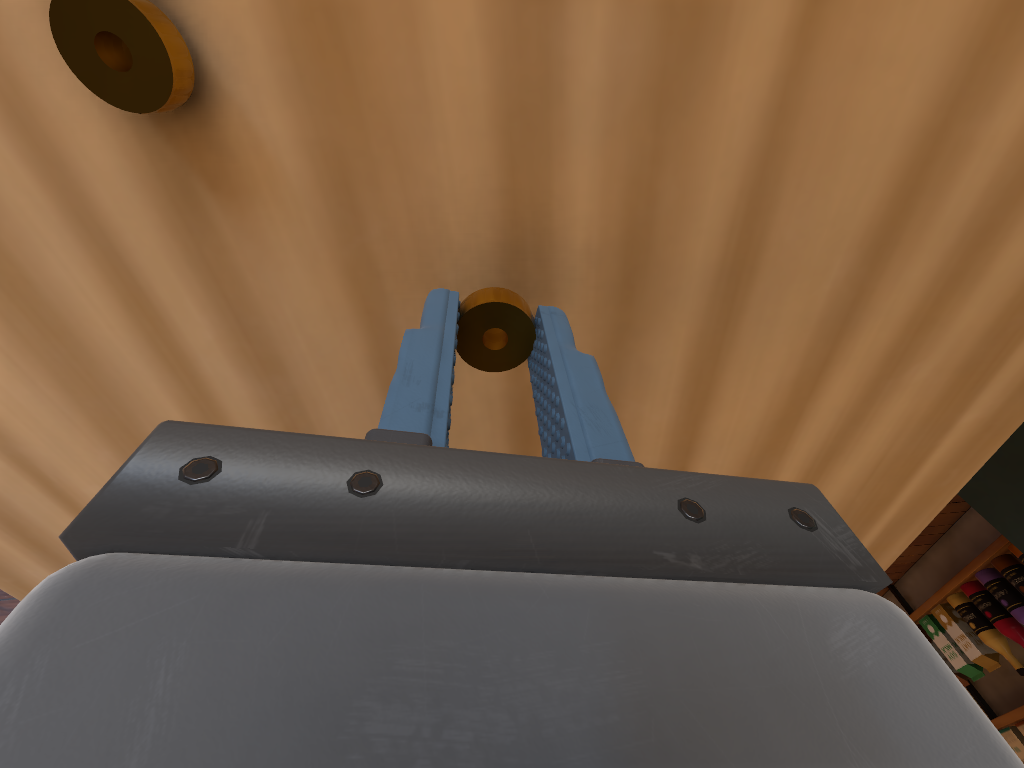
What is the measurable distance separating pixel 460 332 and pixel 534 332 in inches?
0.98

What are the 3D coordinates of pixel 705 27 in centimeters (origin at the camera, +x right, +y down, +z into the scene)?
(6.0, -11.0, 12.9)

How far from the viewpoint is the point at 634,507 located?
0.213 feet

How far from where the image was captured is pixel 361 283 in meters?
0.17

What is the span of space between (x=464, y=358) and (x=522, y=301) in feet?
0.09

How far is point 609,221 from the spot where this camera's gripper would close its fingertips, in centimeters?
6.2

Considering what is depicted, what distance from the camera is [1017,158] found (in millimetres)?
159

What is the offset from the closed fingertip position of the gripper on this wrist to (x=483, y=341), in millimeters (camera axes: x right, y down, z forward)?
(-4, 8, -6)

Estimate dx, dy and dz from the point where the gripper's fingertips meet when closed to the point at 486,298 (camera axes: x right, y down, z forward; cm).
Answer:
(-0.2, -0.6, -1.5)

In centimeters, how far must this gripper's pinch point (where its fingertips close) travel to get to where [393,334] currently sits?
6.0

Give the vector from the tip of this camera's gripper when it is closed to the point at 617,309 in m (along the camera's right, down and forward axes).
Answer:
(0.054, -0.011, 0.037)

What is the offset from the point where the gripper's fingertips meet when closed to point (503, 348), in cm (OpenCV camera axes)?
(0.3, 1.0, -0.6)

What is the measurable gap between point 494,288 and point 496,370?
0.03m

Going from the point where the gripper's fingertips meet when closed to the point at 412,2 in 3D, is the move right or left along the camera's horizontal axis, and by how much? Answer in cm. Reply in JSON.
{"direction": "left", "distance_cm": 2.3}

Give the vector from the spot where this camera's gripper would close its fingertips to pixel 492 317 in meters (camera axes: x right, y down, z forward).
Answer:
(0.000, 0.000, -0.013)

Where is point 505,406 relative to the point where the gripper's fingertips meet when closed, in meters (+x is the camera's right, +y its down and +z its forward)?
(0.003, 0.034, 0.068)

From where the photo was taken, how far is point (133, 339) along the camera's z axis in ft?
0.60

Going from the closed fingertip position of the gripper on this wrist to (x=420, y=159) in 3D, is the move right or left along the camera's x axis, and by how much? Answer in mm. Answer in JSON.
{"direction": "left", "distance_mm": 26}

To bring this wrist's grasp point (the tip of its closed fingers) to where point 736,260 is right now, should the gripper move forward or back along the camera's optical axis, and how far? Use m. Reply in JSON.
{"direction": "forward", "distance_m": 0.026}

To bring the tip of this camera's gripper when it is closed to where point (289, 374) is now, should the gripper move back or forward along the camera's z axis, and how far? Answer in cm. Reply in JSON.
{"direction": "forward", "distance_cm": 4.7}
